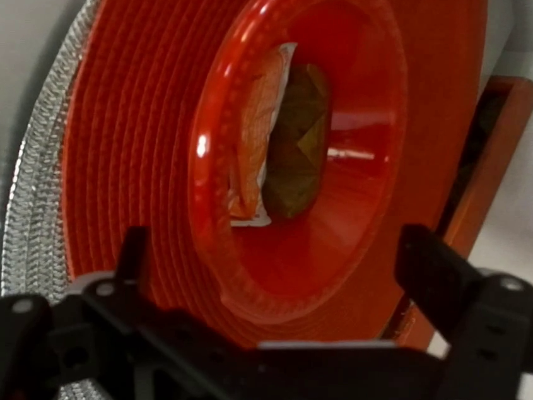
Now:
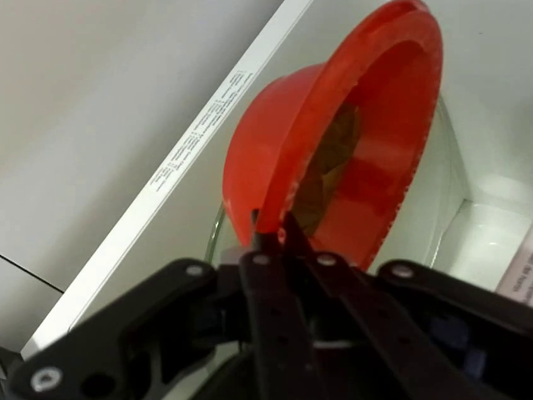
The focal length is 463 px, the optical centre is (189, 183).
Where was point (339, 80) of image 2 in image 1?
moved
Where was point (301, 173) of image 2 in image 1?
moved
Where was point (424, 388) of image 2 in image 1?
on the gripper
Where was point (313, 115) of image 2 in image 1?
moved
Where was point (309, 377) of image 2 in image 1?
on the gripper
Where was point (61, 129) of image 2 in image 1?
out of view
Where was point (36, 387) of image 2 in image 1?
on the gripper
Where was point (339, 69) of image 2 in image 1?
moved
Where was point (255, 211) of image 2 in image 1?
on the gripper
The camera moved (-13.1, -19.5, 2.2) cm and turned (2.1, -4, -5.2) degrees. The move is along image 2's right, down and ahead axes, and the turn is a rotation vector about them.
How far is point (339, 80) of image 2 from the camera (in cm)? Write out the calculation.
Same point in image 1: it moved, so can't triangulate
Estimated depth: about 14.3 cm
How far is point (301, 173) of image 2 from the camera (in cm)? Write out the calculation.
Same point in image 1: it moved, so can't triangulate
Estimated depth: about 14.3 cm
